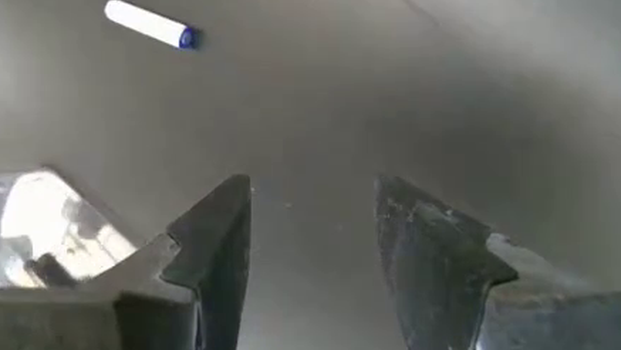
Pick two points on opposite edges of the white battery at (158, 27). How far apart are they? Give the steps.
Real size ≈ 4.8 cm
Opposite edges: (106, 6), (200, 44)
Apparent size = √((200 - 106)² + (44 - 6)²) = 101 px
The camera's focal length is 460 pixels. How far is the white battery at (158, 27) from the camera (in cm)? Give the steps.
Distance from the camera = focal length × real size / apparent size = 460 × 4.8 / 101 = 21.9 cm
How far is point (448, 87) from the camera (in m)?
0.165
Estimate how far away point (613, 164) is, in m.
0.147
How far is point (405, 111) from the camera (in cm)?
17.2
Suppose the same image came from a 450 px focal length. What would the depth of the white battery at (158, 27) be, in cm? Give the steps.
Distance from the camera = focal length × real size / apparent size = 450 × 4.8 / 101 = 21.4 cm
